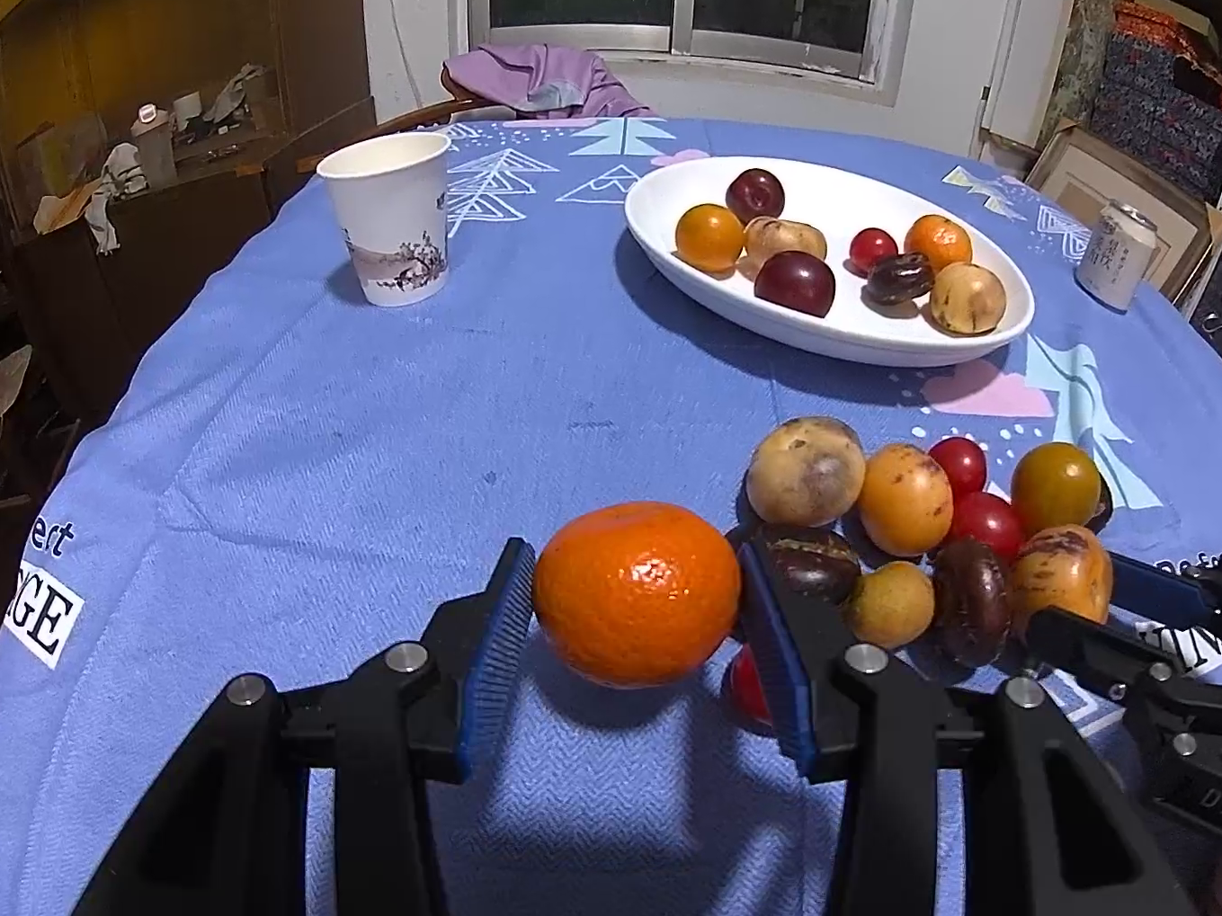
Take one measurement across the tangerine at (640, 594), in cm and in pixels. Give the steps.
True span ≈ 4.3 cm
Endpoints: (532, 594), (741, 594)
Apparent span = 741 − 532 = 209 px
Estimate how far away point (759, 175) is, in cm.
33.4
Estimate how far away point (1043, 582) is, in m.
0.13
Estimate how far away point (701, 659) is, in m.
0.10
